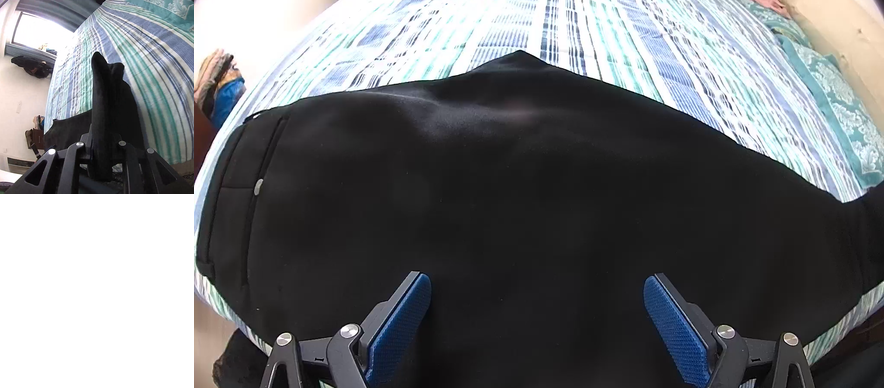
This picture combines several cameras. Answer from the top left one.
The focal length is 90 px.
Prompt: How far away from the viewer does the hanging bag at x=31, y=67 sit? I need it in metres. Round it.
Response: 2.03 metres

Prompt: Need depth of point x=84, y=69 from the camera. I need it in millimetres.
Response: 482 millimetres

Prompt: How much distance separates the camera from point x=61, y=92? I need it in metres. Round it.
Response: 0.66 metres

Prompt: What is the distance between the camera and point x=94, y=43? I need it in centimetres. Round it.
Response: 53 centimetres

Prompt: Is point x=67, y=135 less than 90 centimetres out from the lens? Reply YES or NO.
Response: YES

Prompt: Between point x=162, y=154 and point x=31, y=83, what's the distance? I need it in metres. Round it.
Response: 2.94 metres

